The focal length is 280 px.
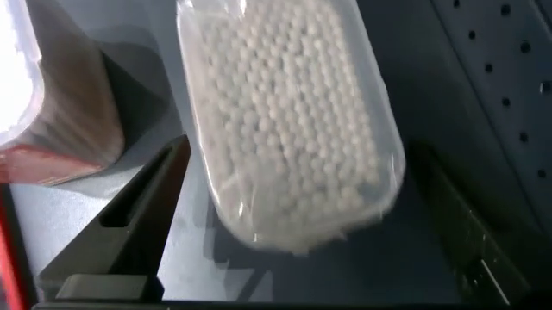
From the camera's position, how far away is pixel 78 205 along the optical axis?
0.155m

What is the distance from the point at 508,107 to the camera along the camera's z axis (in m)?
0.165

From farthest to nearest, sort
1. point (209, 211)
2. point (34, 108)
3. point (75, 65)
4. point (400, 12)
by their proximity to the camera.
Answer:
point (400, 12), point (209, 211), point (75, 65), point (34, 108)

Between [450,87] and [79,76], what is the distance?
0.212 m

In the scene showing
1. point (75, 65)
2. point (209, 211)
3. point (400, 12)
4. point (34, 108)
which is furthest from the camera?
point (400, 12)

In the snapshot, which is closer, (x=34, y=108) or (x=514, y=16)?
(x=34, y=108)

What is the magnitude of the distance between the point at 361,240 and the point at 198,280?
9.5 centimetres

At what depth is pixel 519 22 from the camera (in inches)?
5.84

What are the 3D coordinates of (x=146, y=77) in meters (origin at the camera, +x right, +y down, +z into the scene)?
(-0.078, -0.046, 0.174)

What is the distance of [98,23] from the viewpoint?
178mm

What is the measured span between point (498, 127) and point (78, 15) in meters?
0.267

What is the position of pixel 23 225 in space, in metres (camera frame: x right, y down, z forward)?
(-0.132, 0.038, 0.151)

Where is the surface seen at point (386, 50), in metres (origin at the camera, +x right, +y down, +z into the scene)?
(0.077, -0.071, 0.194)

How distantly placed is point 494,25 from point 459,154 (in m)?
0.076

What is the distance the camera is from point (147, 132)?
0.166 m

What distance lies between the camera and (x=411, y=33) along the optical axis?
195 mm

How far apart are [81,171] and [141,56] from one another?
0.260 feet

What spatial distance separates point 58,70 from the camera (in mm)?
108

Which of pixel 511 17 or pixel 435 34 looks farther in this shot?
pixel 435 34

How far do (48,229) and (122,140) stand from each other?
0.192 feet

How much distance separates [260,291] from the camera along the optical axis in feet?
0.510

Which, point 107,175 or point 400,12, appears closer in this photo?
point 107,175

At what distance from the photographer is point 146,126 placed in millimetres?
167
